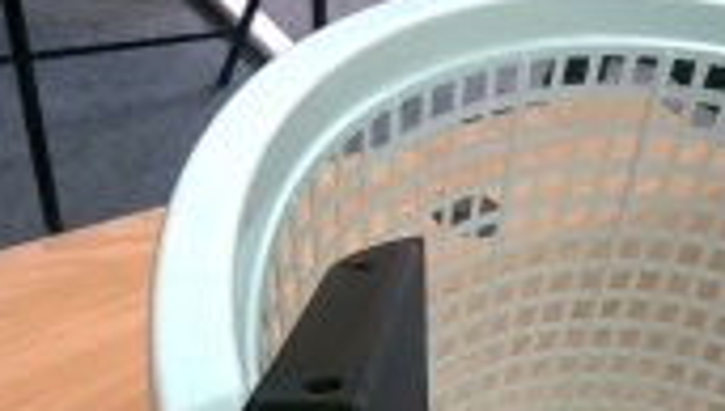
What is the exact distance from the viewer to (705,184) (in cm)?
24.4

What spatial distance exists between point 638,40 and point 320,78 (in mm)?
88

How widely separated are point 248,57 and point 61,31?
1.103 ft

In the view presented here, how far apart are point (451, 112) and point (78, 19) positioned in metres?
1.800

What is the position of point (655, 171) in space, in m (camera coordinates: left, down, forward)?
(-0.080, -0.010, 0.244)

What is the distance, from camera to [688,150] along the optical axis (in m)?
0.241

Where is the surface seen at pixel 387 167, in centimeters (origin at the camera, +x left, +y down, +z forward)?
(-0.7, -0.9, 22.3)

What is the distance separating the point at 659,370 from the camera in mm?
267

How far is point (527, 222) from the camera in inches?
9.73

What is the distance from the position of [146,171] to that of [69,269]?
3.613 feet

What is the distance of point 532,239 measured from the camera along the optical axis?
25.0 cm

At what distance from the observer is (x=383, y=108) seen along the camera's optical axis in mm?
208

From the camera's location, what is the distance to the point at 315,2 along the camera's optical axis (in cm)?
143.5

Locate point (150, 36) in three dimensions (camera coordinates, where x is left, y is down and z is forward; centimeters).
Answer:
(39.0, -31.8, 188.5)

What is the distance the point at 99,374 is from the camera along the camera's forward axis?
1.507ft

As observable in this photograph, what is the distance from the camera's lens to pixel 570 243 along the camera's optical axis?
252 mm
